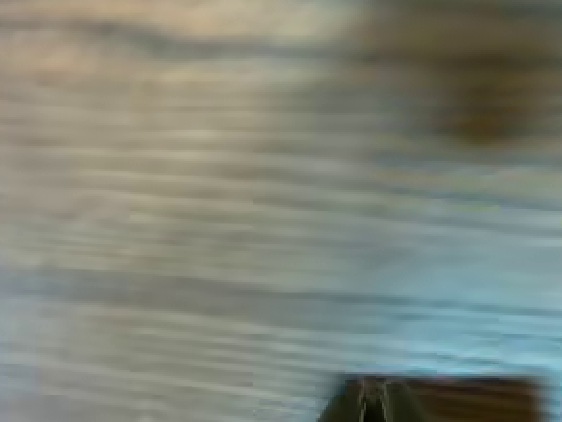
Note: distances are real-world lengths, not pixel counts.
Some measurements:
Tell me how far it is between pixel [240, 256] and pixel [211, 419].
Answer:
5.1 centimeters
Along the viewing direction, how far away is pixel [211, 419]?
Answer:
17.9 centimeters
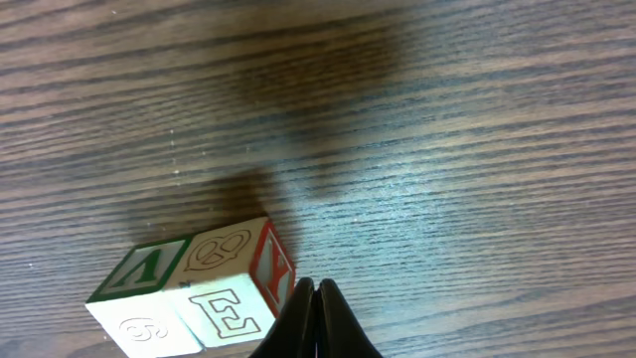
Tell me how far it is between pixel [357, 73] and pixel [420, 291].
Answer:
9.2 centimeters
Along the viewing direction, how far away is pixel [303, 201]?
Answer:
11.6 centimeters
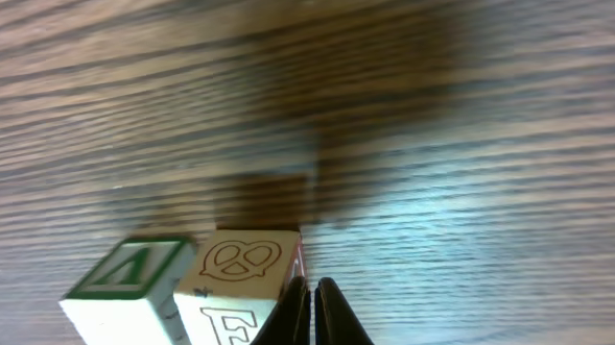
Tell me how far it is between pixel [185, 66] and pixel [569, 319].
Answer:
14.4 centimeters
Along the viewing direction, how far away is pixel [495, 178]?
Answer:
9.3 centimeters
